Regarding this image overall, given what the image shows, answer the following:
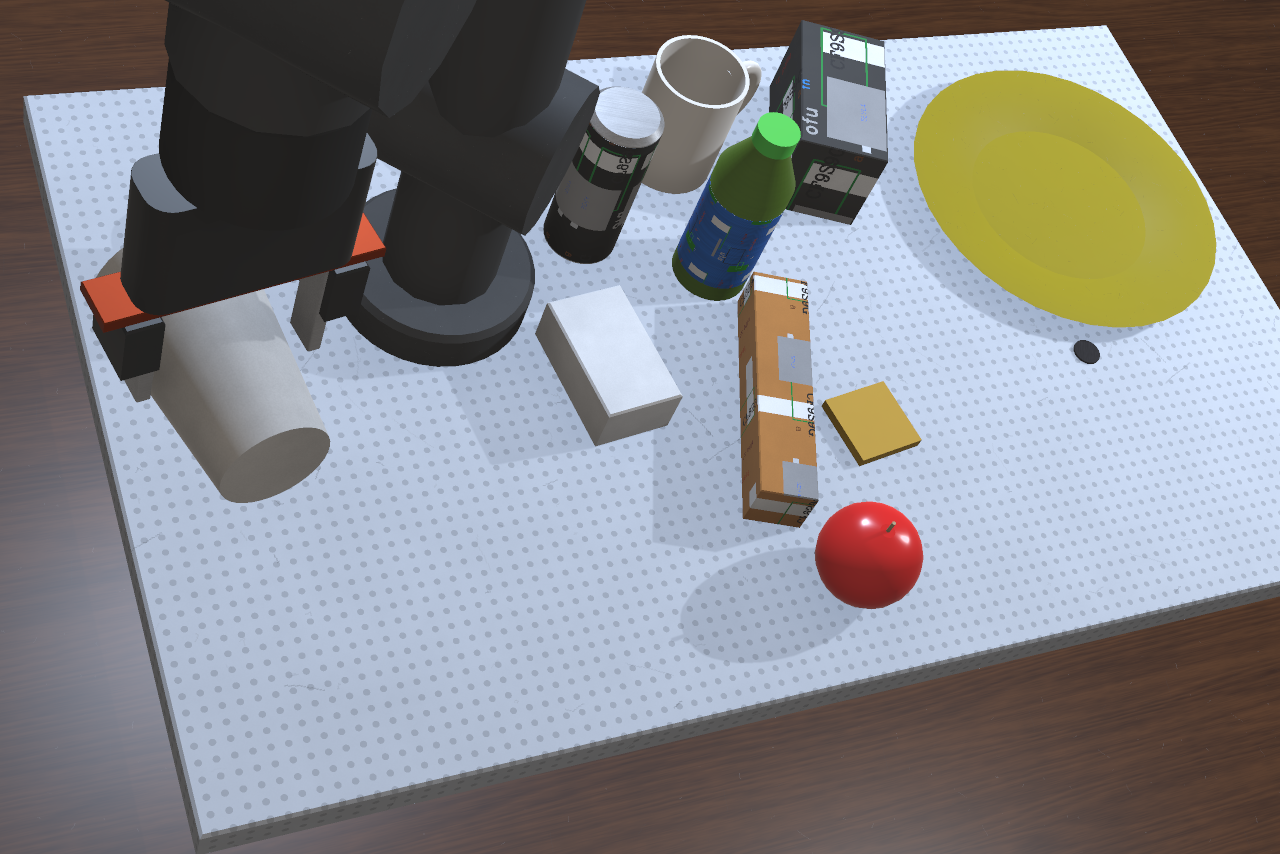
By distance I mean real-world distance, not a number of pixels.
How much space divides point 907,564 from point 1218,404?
377 millimetres

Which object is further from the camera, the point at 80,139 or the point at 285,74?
the point at 80,139

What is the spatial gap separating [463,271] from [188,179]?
0.50 metres

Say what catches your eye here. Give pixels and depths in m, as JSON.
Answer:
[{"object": "mug", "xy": [690, 120], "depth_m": 1.270}, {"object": "tile", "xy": [871, 423], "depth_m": 1.258}]

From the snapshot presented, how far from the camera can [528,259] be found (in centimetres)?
121.7

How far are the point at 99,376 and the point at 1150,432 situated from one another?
75.5cm

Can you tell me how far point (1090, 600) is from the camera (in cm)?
123.7

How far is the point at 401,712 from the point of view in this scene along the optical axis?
1050 millimetres

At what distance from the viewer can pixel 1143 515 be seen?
1.29 meters

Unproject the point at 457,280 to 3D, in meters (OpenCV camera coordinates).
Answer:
(-0.118, -0.095, 1.156)

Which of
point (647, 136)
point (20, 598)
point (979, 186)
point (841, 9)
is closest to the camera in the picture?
point (647, 136)

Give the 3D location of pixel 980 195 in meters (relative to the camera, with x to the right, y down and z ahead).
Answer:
(0.271, -0.184, 1.421)

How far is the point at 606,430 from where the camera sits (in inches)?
46.30

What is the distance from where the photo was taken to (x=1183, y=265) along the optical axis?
143.0cm

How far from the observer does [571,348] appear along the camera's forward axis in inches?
46.59

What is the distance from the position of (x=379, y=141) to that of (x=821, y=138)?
378 mm

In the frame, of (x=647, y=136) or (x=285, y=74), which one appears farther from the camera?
(x=647, y=136)

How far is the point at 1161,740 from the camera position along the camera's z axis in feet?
7.55
